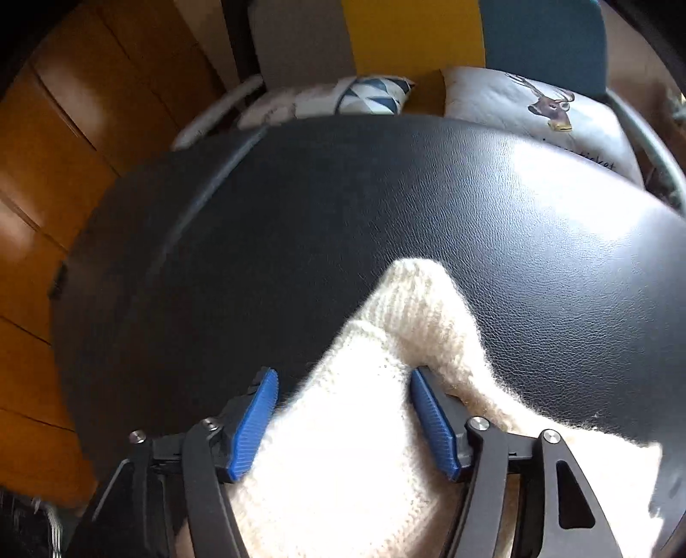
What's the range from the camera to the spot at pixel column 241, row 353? 16.2 cm
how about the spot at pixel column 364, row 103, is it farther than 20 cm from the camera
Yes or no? yes
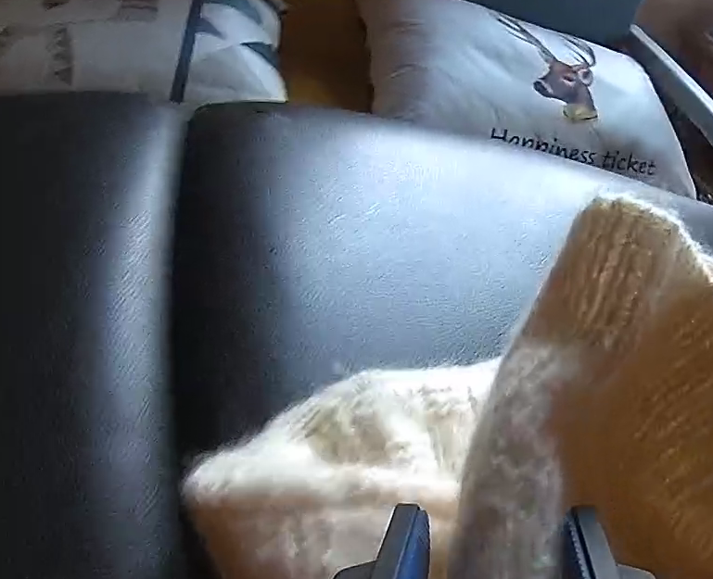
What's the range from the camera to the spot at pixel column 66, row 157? 25.6 cm
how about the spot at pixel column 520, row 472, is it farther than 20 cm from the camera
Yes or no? no
